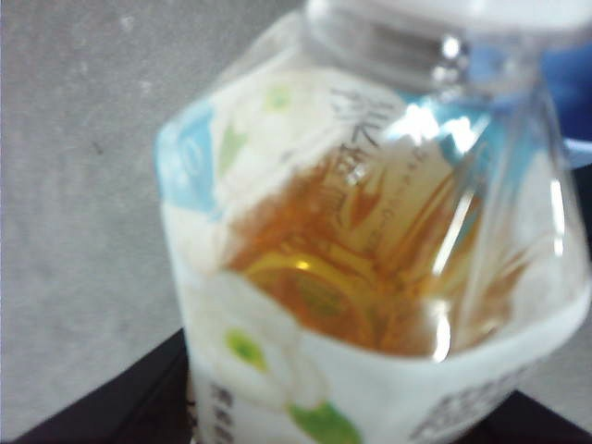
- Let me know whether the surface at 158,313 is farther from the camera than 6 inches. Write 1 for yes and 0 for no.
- 1
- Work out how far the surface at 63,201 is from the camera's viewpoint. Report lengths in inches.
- About 17.3 inches
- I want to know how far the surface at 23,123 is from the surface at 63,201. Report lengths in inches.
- About 4.5 inches
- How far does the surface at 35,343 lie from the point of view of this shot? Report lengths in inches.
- About 17.5 inches
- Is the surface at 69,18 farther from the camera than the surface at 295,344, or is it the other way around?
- The surface at 69,18
